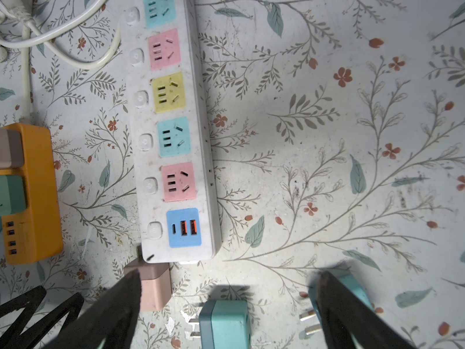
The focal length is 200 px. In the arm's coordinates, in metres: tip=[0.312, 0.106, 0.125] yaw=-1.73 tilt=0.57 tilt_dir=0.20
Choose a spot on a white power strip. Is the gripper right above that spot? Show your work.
White power strip: at (174, 175)
Spot straight below the gripper: (251, 227)
Error right in the image ~ -0.072 m
Error up in the image ~ 0.051 m
Image right, in the arm's axes = (cos(yaw), sin(yaw)) = (cos(-1.73), sin(-1.73)) = (-0.159, -0.987)
Image up, in the arm's axes = (-sin(yaw), cos(yaw)) = (0.987, -0.159)
Move = error right * image right + error up * image up = -0.072 * (-0.159, -0.987) + 0.051 * (0.987, -0.159) = (0.062, 0.063) m
New position = tip + move = (0.312, 0.106) + (0.062, 0.063) = (0.374, 0.169) m
Distance to move = sqrt(0.062**2 + 0.063**2) = 0.088 m
Lined up (within 0.02 m)? 0.088 >= 0.02, so no
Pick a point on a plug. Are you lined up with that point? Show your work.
Plug: at (223, 321)
Spot straight below the gripper: (251, 227)
Error right in the image ~ -0.024 m
Error up in the image ~ -0.077 m
Image right, in the arm's axes = (cos(yaw), sin(yaw)) = (cos(-1.73), sin(-1.73)) = (-0.159, -0.987)
Image up, in the arm's axes = (-sin(yaw), cos(yaw)) = (0.987, -0.159)
Move = error right * image right + error up * image up = -0.024 * (-0.159, -0.987) + (-0.077) * (0.987, -0.159) = (-0.072, 0.036) m
New position = tip + move = (0.312, 0.106) + (-0.072, 0.036) = (0.240, 0.142) m
Distance to move = sqrt((-0.072)**2 + 0.036**2) = 0.080 m
Lined up (within 0.02 m)? 0.080 >= 0.02, so no
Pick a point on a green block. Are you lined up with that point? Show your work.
Green block: at (4, 197)
Spot straight below the gripper: (251, 227)
Error right in the image ~ -0.260 m
Error up in the image ~ 0.030 m
Image right, in the arm's axes = (cos(yaw), sin(yaw)) = (cos(-1.73), sin(-1.73)) = (-0.159, -0.987)
Image up, in the arm's axes = (-sin(yaw), cos(yaw)) = (0.987, -0.159)
Move = error right * image right + error up * image up = -0.260 * (-0.159, -0.987) + 0.030 * (0.987, -0.159) = (0.071, 0.252) m
New position = tip + move = (0.312, 0.106) + (0.071, 0.252) = (0.383, 0.358) m
Distance to move = sqrt(0.071**2 + 0.252**2) = 0.262 m
Lined up (within 0.02 m)? 0.262 >= 0.02, so no
